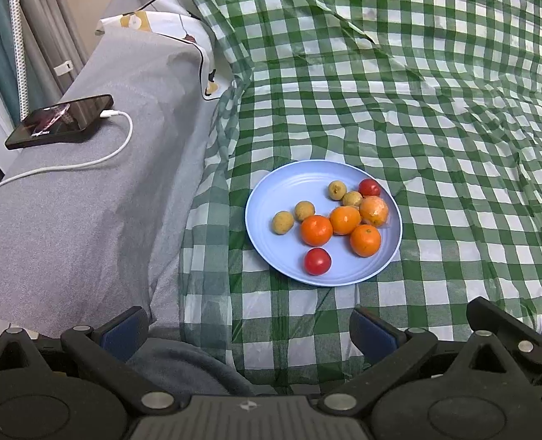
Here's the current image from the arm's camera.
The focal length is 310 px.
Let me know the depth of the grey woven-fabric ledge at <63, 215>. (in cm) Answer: 24.4
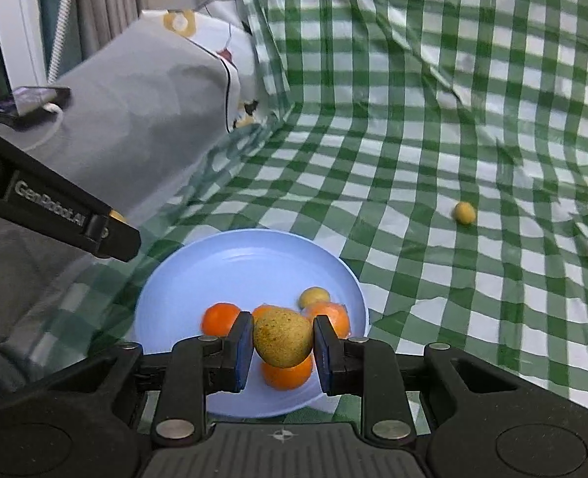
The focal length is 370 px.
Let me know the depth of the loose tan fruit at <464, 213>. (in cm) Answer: 41.6
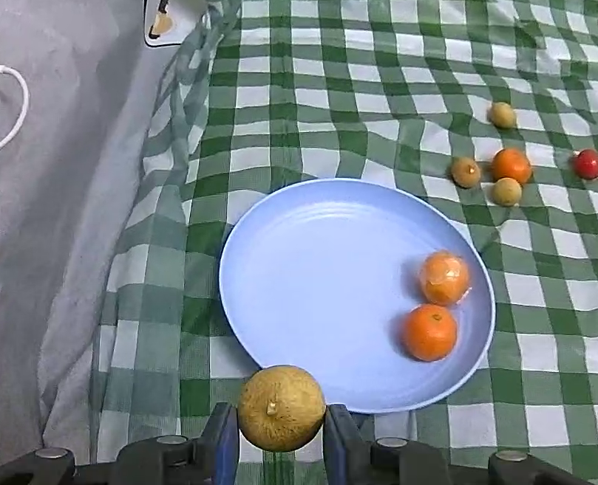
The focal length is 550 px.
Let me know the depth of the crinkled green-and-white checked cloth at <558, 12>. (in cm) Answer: 65.3
